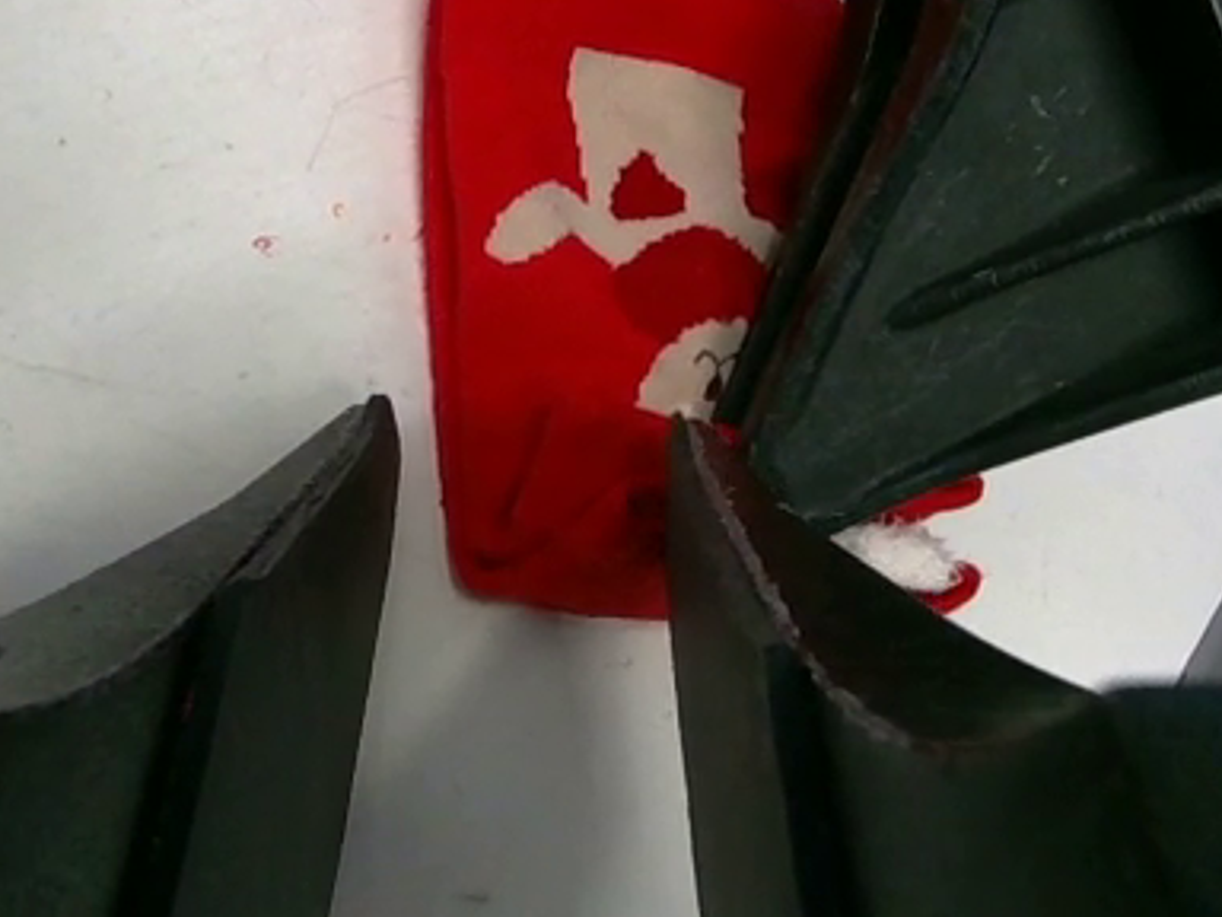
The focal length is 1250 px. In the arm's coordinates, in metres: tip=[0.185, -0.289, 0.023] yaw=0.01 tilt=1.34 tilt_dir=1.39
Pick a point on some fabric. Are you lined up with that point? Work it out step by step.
Fabric: at (634, 4)
Going straight down, the gripper lands at: (470, 457)
Offset right in the picture: about 0.022 m
Offset up in the picture: about 0.074 m
Picture right, in the arm's axes = (cos(yaw), sin(yaw)) = (cos(0.01), sin(0.01)) = (1.000, 0.010)
Picture up, in the arm's axes = (-sin(yaw), cos(yaw)) = (-0.010, 1.000)
Move = offset right * picture right + offset up * picture up = 0.022 * (1.000, 0.010) + 0.074 * (-0.010, 1.000) = (0.021, 0.074) m
Target = tip + move = (0.185, -0.289) + (0.021, 0.074) = (0.206, -0.215) m
Length of the move = sqrt(0.021^2 + 0.074^2) = 0.077 m
Lined up (within 0.02 m)? 0.077 >= 0.02, so no
